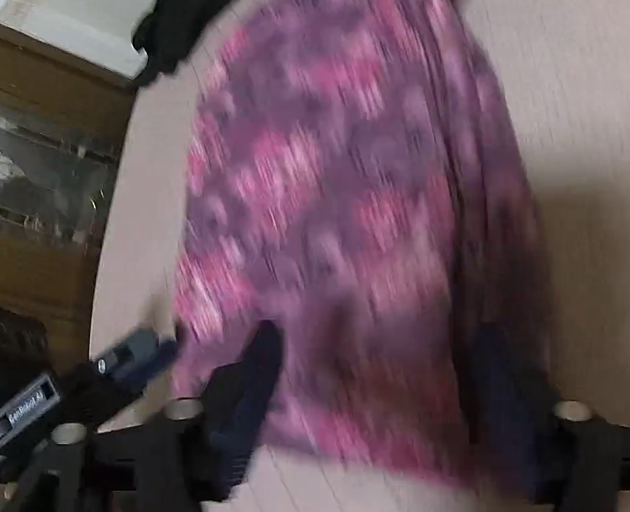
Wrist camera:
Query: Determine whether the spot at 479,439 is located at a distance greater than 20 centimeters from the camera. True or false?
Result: false
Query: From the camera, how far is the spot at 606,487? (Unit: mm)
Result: roughly 44 millimeters
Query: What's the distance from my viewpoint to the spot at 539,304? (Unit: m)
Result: roughly 0.126 meters
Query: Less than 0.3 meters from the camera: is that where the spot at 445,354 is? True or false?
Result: true
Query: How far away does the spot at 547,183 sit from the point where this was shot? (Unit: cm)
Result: roughly 13.5 centimeters
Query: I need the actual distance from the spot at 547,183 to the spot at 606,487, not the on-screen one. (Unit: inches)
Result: roughly 4.7 inches
